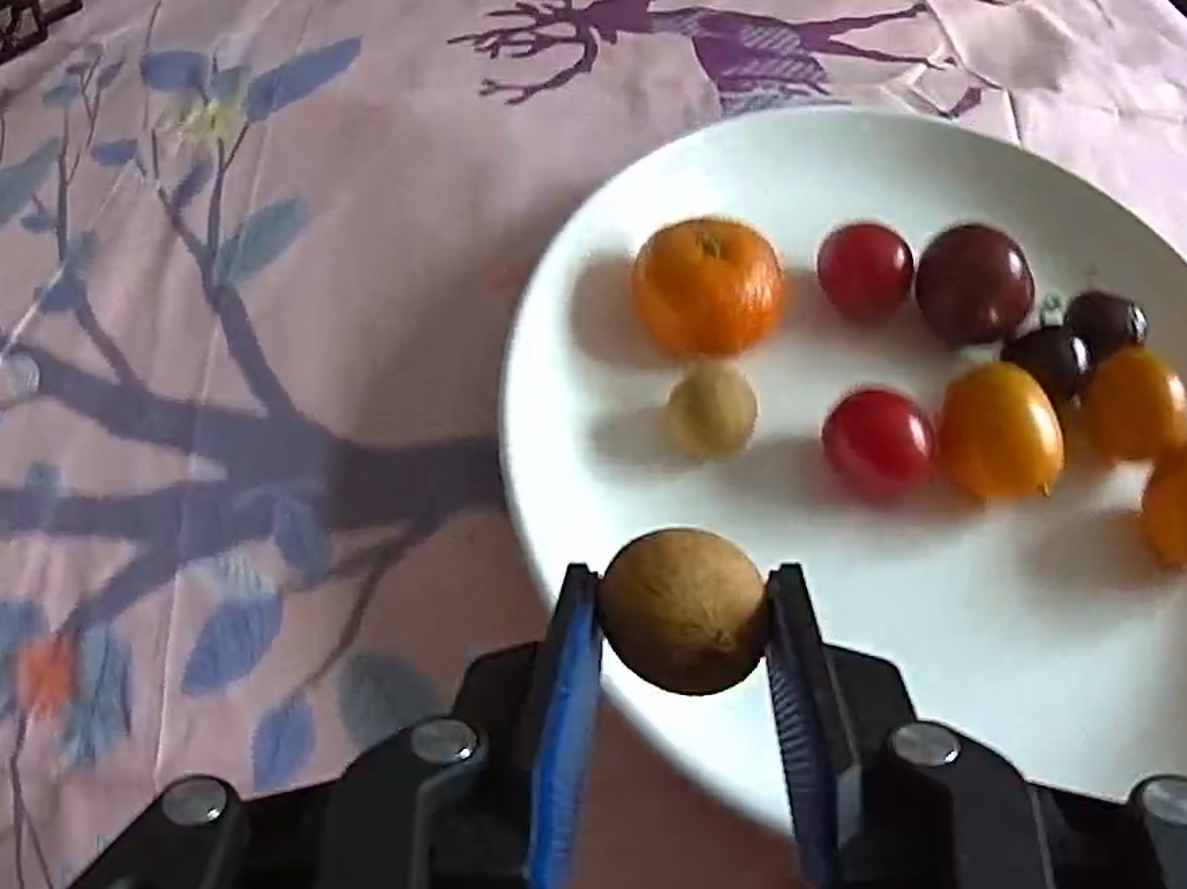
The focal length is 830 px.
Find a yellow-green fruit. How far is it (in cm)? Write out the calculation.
Position in the image: (713, 404)
Opposite edges: (679, 445), (745, 379)
Apparent size = sqrt((745 - 679)^2 + (445 - 379)^2) = 93 px
Real size ≈ 2.5 cm
Depth = focal length * real size / apparent size = 830 * 2.5 / 93 = 22.3 cm
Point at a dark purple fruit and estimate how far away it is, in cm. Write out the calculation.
Position in the image: (974, 276)
Opposite edges: (966, 223), (982, 344)
Apparent size = sqrt((982 - 966)^2 + (344 - 223)^2) = 122 px
Real size ≈ 3.8 cm
Depth = focal length * real size / apparent size = 830 * 3.8 / 122 = 25.9 cm
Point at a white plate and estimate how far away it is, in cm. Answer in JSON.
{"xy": [1034, 624], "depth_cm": 21.4}
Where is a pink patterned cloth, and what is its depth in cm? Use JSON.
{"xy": [99, 472], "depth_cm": 21.3}
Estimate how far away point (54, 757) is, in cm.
16.2
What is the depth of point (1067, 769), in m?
0.19
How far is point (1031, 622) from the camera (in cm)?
21.5
